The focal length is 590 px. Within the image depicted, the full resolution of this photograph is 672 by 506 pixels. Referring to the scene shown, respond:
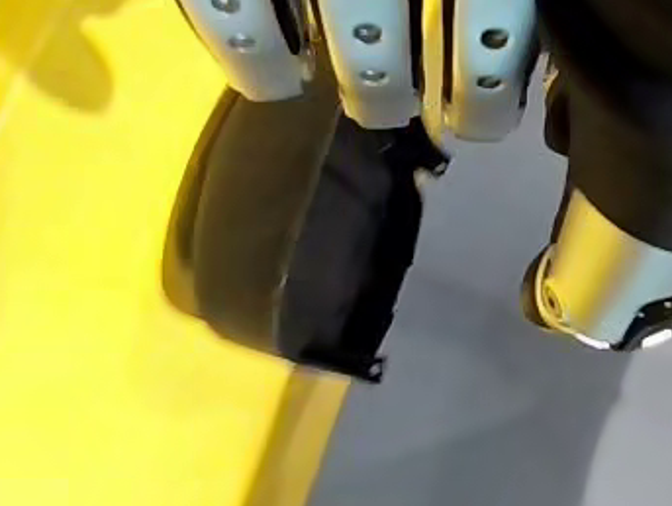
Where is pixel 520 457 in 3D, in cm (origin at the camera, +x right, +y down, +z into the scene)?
(25.2, 28.0, 79.2)

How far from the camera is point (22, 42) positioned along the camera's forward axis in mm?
234

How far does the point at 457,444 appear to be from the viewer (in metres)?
0.81

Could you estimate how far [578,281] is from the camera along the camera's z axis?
0.15 m

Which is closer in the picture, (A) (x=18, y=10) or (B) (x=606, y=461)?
(A) (x=18, y=10)

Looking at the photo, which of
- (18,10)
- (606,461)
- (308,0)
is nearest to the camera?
(308,0)

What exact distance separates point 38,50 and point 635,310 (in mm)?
229

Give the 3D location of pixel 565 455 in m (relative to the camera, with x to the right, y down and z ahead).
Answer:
(0.312, 0.278, 0.778)

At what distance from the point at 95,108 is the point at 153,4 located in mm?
51

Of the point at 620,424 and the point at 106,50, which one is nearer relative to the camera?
the point at 106,50

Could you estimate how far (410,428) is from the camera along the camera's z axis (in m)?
0.83

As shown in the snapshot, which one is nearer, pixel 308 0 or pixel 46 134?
pixel 308 0

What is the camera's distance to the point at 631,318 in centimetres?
15.7

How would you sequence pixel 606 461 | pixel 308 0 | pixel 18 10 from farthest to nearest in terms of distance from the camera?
pixel 606 461 → pixel 18 10 → pixel 308 0

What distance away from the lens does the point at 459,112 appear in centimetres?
11.5

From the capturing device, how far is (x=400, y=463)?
83.0 centimetres

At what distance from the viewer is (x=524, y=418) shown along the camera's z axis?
2.617 feet

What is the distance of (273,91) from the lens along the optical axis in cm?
10.2

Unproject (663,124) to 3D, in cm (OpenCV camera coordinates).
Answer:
(4.2, -1.7, 6.8)

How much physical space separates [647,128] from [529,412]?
31.43 inches

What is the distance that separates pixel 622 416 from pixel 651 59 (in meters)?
0.82

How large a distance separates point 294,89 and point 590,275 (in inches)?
3.16

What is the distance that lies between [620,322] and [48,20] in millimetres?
229
